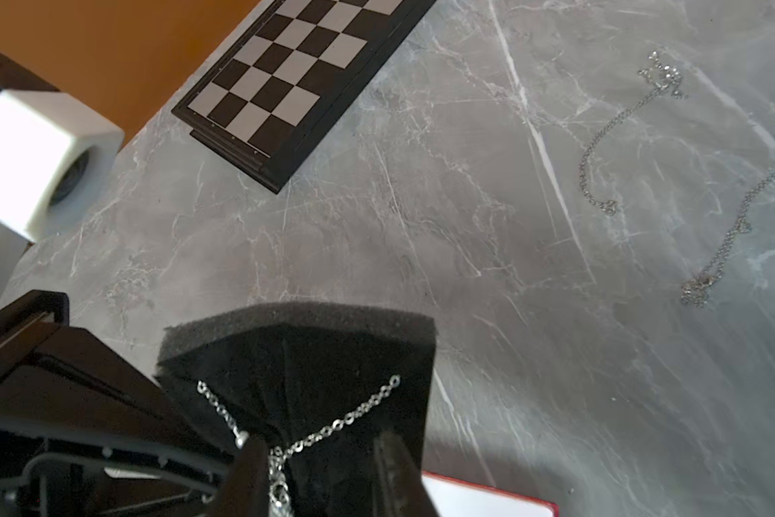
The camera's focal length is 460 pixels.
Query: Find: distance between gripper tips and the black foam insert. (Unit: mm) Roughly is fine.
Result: 27 millimetres
